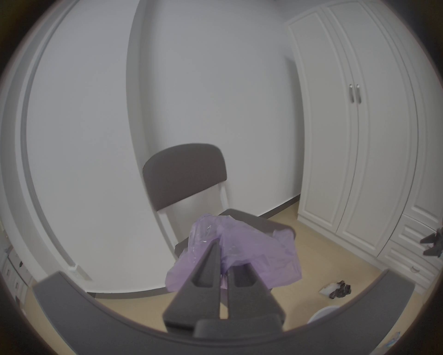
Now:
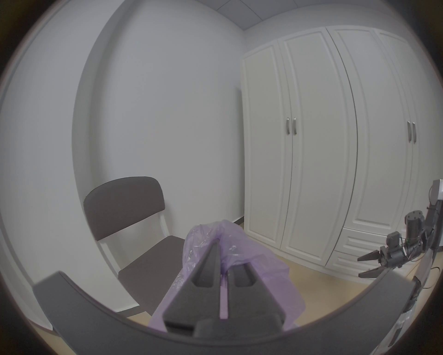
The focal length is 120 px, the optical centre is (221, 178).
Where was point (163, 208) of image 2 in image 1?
[225, 178]
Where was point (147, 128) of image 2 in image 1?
[202, 97]
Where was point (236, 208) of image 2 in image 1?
[292, 185]
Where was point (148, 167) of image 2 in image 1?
[205, 138]
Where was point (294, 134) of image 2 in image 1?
[359, 102]
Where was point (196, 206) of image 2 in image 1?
[252, 181]
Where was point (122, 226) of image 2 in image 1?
[184, 195]
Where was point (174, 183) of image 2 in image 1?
[231, 155]
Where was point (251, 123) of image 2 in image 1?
[310, 91]
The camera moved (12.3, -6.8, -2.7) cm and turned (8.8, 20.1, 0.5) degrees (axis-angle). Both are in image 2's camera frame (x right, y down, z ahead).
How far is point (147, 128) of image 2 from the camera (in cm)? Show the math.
Same point in image 1: (202, 97)
Lens distortion: too large to triangulate
Depth ≈ 65.1 cm
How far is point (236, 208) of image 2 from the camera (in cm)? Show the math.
Same point in image 1: (292, 185)
Lens distortion: too large to triangulate
Depth ≈ 136.6 cm
